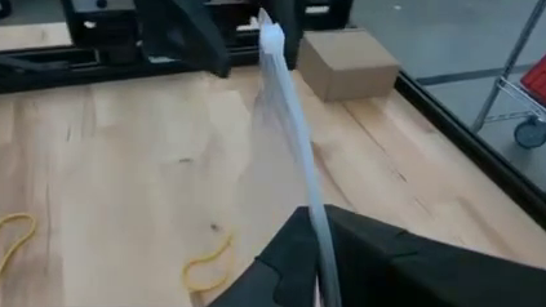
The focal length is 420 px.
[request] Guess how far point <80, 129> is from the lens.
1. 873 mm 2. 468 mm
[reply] 2
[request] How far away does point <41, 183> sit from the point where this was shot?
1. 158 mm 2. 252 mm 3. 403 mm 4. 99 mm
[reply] 3
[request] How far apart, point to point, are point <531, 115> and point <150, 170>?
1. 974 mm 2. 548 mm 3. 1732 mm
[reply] 3
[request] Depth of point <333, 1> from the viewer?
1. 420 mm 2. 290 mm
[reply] 2
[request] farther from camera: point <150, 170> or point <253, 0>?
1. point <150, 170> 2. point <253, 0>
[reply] 1
